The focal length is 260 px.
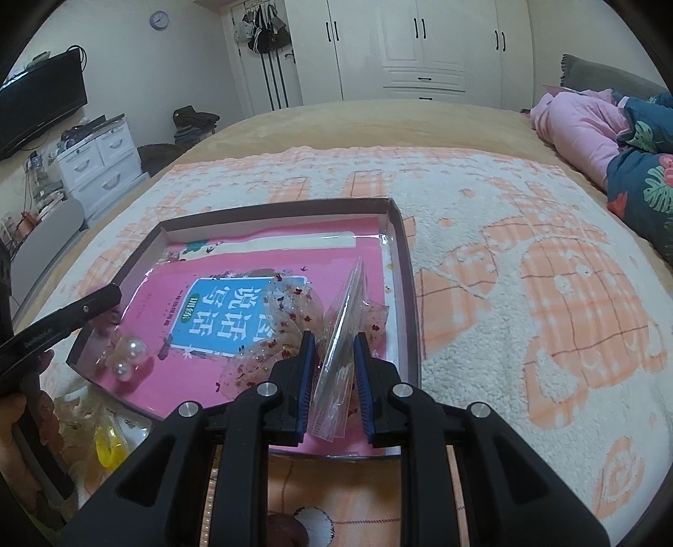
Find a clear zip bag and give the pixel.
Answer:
(341, 337)

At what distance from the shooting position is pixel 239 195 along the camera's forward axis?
0.39m

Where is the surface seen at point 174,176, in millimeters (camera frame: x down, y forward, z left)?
(-280, 577, 443)

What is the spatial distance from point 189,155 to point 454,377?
102.4cm

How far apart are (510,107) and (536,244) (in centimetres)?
266.2

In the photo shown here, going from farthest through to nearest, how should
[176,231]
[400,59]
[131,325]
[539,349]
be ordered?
[400,59]
[176,231]
[131,325]
[539,349]

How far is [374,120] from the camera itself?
2.402 feet

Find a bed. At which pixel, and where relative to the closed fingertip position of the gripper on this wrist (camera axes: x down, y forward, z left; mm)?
[379, 126], offset (-466, 514, -128)

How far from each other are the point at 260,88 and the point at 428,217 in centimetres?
332.4

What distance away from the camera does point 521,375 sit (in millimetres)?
133

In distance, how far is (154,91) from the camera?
4.449 ft

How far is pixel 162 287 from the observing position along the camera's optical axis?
0.25 meters

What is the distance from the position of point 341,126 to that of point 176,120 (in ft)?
6.58

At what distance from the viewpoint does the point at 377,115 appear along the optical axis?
814 millimetres

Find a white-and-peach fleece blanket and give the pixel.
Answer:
(526, 274)

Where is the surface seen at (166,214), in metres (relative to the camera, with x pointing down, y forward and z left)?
(-0.114, 0.393, 0.307)

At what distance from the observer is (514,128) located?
702 millimetres

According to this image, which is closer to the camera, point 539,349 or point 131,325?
point 539,349

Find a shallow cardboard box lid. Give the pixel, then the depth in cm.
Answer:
[406,269], 18.1 cm

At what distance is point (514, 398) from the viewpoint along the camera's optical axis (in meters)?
0.12

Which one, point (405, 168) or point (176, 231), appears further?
point (405, 168)
